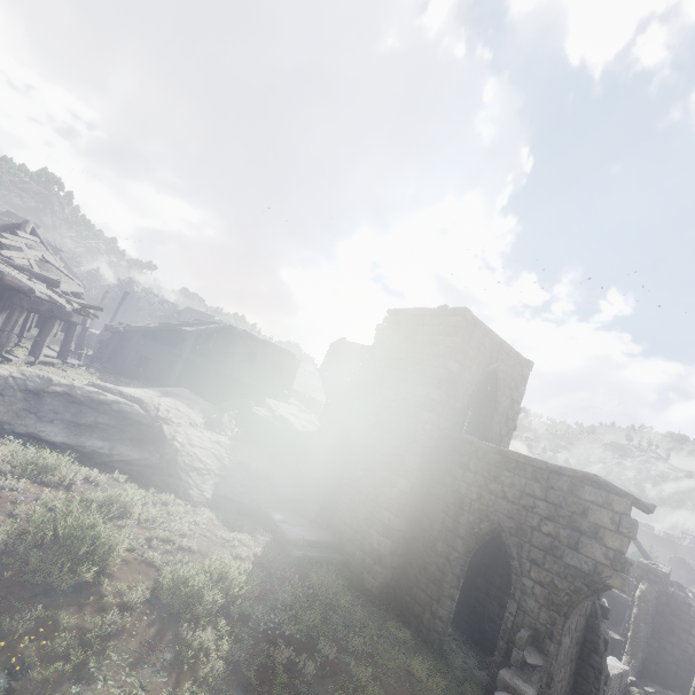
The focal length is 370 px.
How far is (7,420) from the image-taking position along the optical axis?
11.6 metres

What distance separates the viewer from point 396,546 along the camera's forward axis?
41.0ft

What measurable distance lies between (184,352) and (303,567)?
17.3 metres

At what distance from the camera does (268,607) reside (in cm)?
873

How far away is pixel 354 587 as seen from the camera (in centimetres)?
1216

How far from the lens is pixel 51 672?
5429 mm

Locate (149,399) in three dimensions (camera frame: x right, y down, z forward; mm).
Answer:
(-8464, 2289, 15871)

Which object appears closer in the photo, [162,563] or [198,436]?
[162,563]

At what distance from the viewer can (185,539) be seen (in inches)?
377

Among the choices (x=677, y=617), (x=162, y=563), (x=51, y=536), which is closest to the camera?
(x=51, y=536)

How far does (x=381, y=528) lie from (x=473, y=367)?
6845mm

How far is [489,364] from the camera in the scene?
1501 cm

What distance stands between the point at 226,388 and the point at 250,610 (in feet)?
64.9

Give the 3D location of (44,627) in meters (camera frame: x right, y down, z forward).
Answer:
(-4.82, 4.48, 5.91)

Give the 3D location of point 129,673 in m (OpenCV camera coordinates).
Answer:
(-3.46, 5.20, 5.87)

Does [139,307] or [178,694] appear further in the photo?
[139,307]

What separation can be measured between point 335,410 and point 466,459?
21.4 feet

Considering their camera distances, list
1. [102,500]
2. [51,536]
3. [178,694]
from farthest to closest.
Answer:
1. [102,500]
2. [51,536]
3. [178,694]

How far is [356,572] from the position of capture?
503 inches

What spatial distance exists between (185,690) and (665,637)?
24134mm

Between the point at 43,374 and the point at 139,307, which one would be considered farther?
the point at 139,307

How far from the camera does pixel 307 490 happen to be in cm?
1623

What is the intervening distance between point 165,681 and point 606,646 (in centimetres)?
1220
